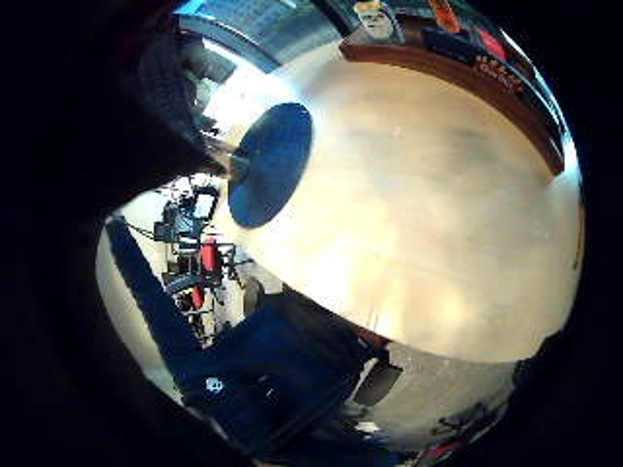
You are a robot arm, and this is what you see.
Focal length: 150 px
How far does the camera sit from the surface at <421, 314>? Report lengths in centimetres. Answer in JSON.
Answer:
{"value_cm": 12.3}
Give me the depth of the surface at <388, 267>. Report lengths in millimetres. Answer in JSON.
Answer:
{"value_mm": 160}
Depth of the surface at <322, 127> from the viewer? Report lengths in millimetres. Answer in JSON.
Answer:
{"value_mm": 256}
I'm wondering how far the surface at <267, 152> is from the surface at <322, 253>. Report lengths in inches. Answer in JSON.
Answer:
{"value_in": 11.2}
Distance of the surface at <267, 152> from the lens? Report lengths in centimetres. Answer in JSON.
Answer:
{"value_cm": 35.4}
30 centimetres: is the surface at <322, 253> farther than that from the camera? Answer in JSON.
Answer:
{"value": false}
